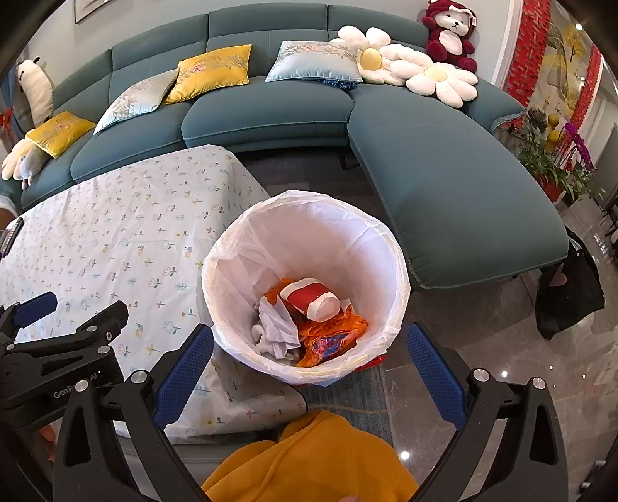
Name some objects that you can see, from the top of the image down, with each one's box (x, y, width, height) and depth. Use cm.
light blue cushion: [266, 41, 96, 42], 80.3 cm
yellow cushion: [163, 44, 88, 60], 78.3 cm
light blue cushion: [182, 76, 171, 76], 79.4 cm
orange plastic wrapper: [265, 277, 103, 90], 36.9 cm
red and white cup: [280, 278, 61, 44], 38.8 cm
crumpled white tissue: [256, 296, 44, 63], 38.3 cm

